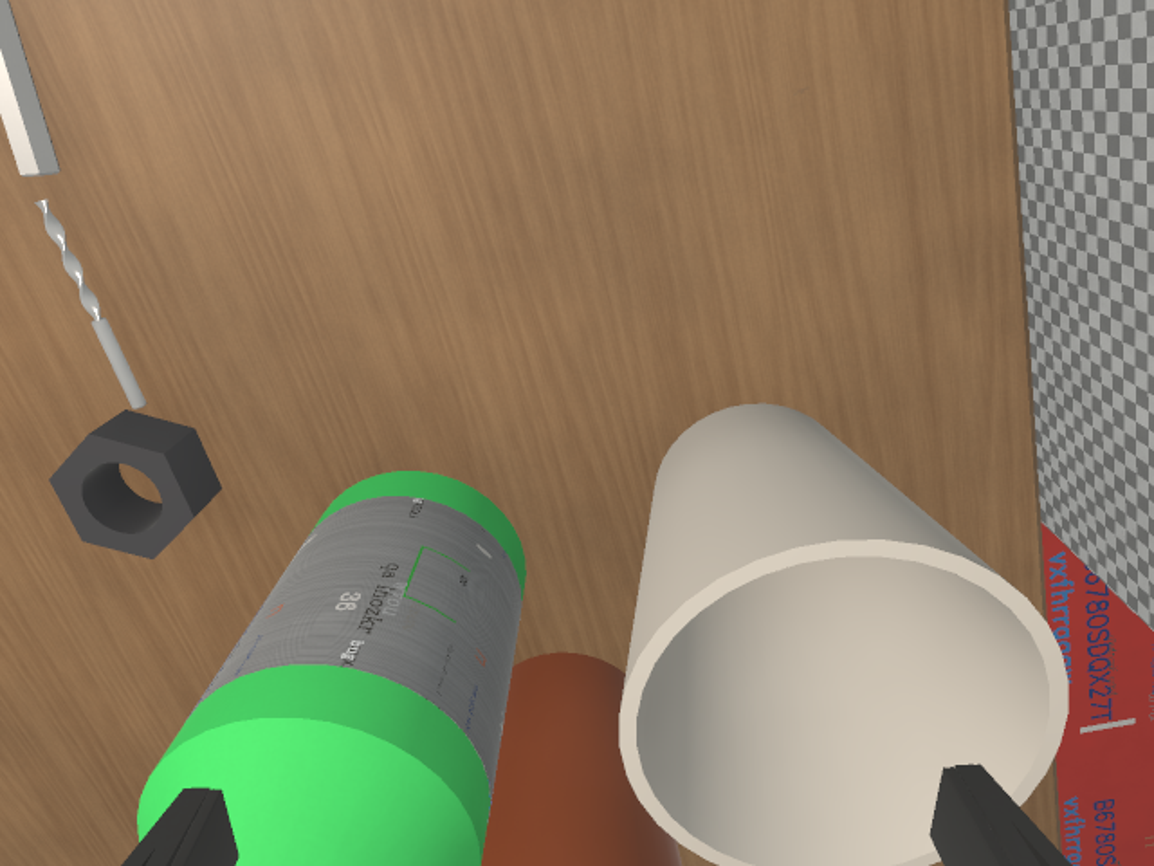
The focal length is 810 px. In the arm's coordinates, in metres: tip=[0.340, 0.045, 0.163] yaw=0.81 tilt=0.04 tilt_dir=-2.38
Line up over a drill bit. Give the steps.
Drill bit: pixel (94, 311)
Spot straight below the gripper: (592, 473)
Gap right in the image ≈ -0.124 m
Gap up in the image ≈ 0.048 m
Image right, in the arm's axes = (cos(yaw), sin(yaw)) = (cos(0.81), sin(0.81)) = (0.689, 0.724)
Image up, in the arm's axes = (-sin(yaw), cos(yaw)) = (-0.724, 0.689)
Move = gap right * image right + gap up * image up = -0.124 * (0.689, 0.724) + 0.048 * (-0.724, 0.689) = (-0.120, -0.057) m
Goal = tip + move = (0.340, 0.045) + (-0.120, -0.057) = (0.220, -0.012) m
Distance to move = sqrt((-0.120)^2 + (-0.057)^2) = 0.133 m
Lined up before moving (within 0.02 m)? 0.133 >= 0.02, so no
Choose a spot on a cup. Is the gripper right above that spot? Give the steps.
Cup: pixel (819, 655)
Spot straight below the gripper: (592, 473)
Gap right in the image ≈ 0.055 m
Gap up in the image ≈ -0.032 m
Image right, in the arm's axes = (cos(yaw), sin(yaw)) = (cos(0.81), sin(0.81)) = (0.689, 0.724)
Image up, in the arm's axes = (-sin(yaw), cos(yaw)) = (-0.724, 0.689)
Move = gap right * image right + gap up * image up = 0.055 * (0.689, 0.724) + (-0.032) * (-0.724, 0.689) = (0.061, 0.018) m
Goal = tip + move = (0.340, 0.045) + (0.061, 0.018) = (0.401, 0.063) m
Distance to move = sqrt(0.061^2 + 0.018^2) = 0.064 m
Lined up (within 0.02 m)? 0.064 >= 0.02, so no
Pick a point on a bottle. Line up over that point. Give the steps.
Bottle: pixel (365, 688)
Spot straight below the gripper: (592, 473)
Gap right in the image ≈ -0.039 m
Gap up in the image ≈ -0.001 m
Image right, in the arm's axes = (cos(yaw), sin(yaw)) = (cos(0.81), sin(0.81)) = (0.689, 0.724)
Image up, in the arm's axes = (-sin(yaw), cos(yaw)) = (-0.724, 0.689)
Move = gap right * image right + gap up * image up = -0.039 * (0.689, 0.724) + (-0.001) * (-0.724, 0.689) = (-0.026, -0.029) m
Goal = tip + move = (0.340, 0.045) + (-0.026, -0.029) = (0.314, 0.016) m
Distance to move = sqrt((-0.026)^2 + (-0.029)^2) = 0.039 m
Lined up before moving (within 0.02 m)? 0.039 >= 0.02, so no
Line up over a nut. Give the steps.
Nut: pixel (116, 502)
Spot straight below the gripper: (592, 473)
Gap right in the image ≈ -0.128 m
Gap up in the image ≈ -0.003 m
Image right, in the arm's axes = (cos(yaw), sin(yaw)) = (cos(0.81), sin(0.81)) = (0.689, 0.724)
Image up, in the arm's axes = (-sin(yaw), cos(yaw)) = (-0.724, 0.689)
Move = gap right * image right + gap up * image up = -0.128 * (0.689, 0.724) + (-0.003) * (-0.724, 0.689) = (-0.086, -0.095) m
Goal = tip + move = (0.340, 0.045) + (-0.086, -0.095) = (0.254, -0.050) m
Distance to move = sqrt((-0.086)^2 + (-0.095)^2) = 0.128 m
Lined up before moving (within 0.02 m)? 0.128 >= 0.02, so no
